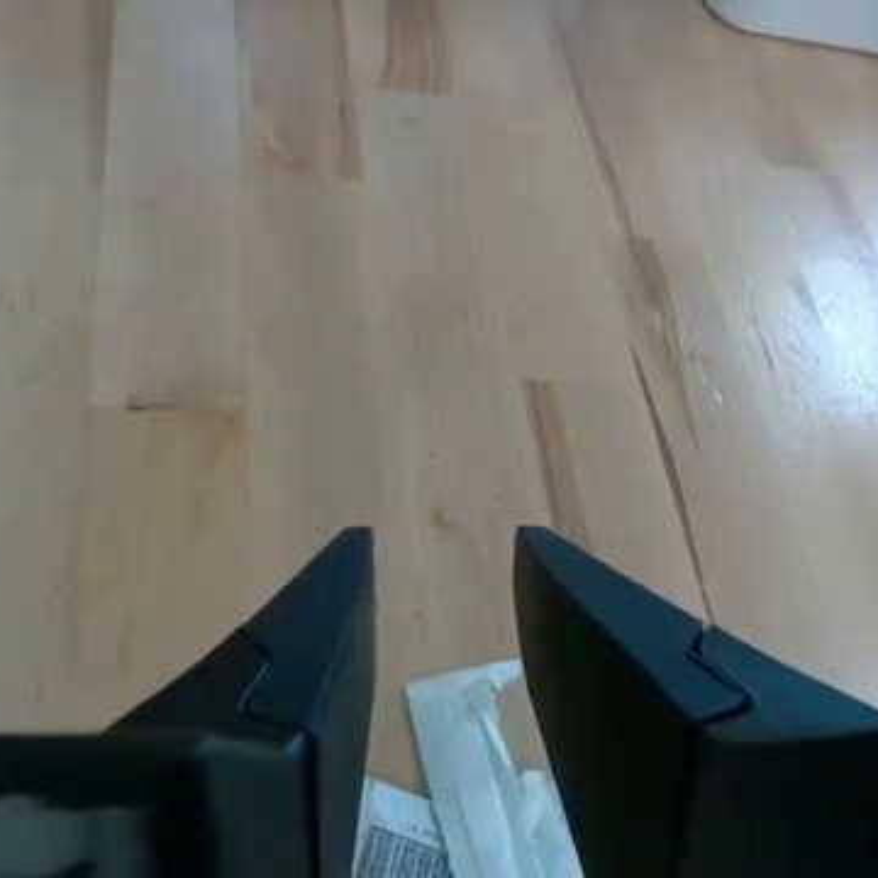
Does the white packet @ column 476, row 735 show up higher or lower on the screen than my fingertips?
In the photo, the white packet @ column 476, row 735 appears lower than the fingertips.

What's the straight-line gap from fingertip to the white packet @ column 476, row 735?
It measures 10.7 centimetres.

